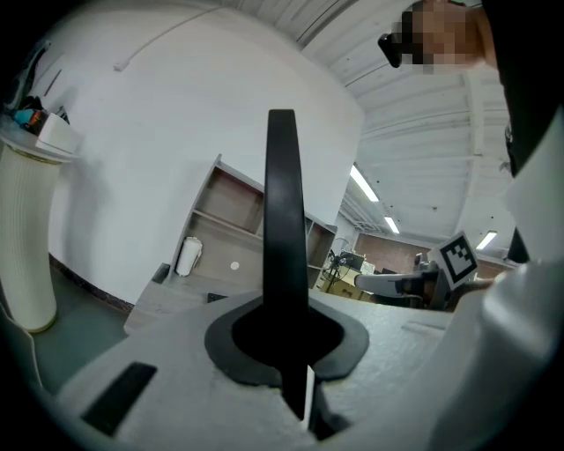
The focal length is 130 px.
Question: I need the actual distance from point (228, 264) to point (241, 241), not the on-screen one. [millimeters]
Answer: approximately 154 mm

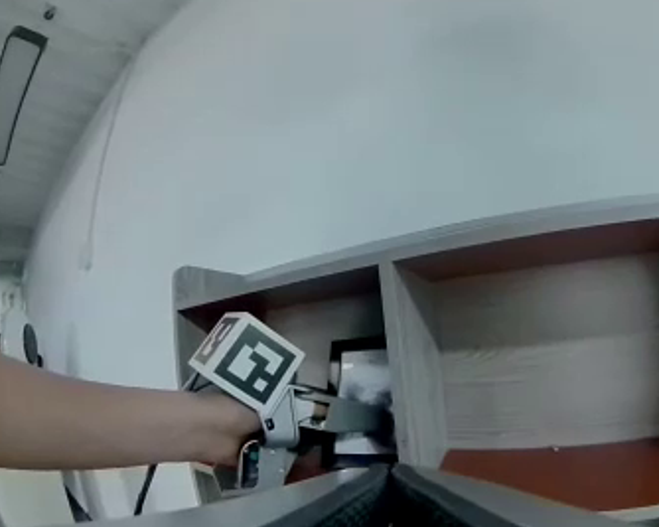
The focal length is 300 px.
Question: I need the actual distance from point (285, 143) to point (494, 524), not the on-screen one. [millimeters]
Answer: approximately 569 mm

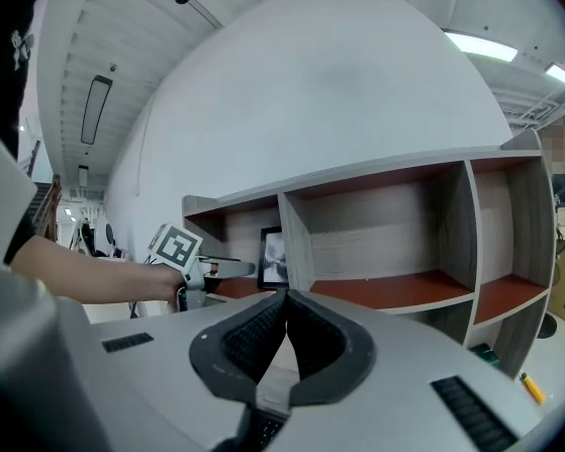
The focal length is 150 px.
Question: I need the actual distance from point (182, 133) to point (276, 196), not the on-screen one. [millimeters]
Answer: approximately 750 mm

